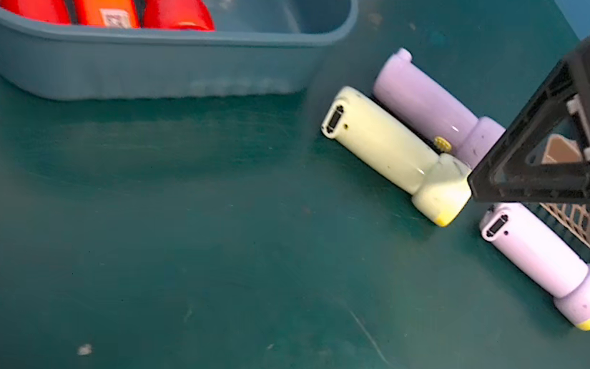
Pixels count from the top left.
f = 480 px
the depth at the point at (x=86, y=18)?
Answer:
The z-distance from the camera to the point at (x=86, y=18) is 12.4 in.
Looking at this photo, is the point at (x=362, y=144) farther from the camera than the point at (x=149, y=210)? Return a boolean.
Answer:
True
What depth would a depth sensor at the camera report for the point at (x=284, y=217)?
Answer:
Relative to the camera, the point at (x=284, y=217) sits at a depth of 12.8 in.
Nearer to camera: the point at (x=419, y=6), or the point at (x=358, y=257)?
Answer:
Between the point at (x=419, y=6) and the point at (x=358, y=257), the one more in the foreground is the point at (x=358, y=257).
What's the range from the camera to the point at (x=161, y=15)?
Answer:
The camera sees the point at (x=161, y=15) at a depth of 12.6 in.
